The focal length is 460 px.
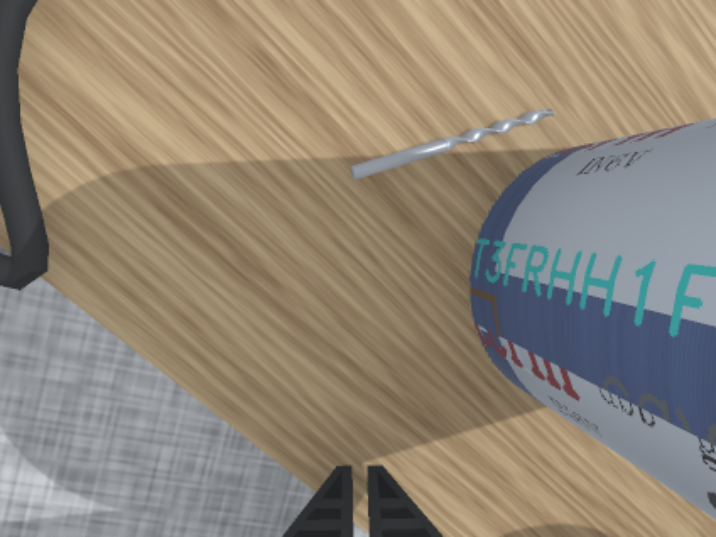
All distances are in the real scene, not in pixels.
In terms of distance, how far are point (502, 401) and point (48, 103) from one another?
0.125m

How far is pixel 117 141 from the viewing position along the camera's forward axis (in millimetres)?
95

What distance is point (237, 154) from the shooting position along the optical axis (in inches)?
3.94

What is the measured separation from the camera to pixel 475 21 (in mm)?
108

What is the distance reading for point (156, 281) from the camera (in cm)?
10.0

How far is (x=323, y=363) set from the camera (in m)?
0.110

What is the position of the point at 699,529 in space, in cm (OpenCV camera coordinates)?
(10.2, 7.8, 14.2)

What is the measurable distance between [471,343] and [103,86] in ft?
0.335

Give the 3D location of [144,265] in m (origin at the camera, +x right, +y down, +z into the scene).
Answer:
(-0.046, -0.001, 0.099)

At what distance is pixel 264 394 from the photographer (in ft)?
0.354

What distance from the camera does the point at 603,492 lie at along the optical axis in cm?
13.3

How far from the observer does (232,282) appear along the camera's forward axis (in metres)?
0.103

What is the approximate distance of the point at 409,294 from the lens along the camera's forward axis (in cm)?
11.3

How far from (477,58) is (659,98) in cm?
5.2

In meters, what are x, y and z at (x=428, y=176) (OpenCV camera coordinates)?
(0.017, -0.022, 0.110)
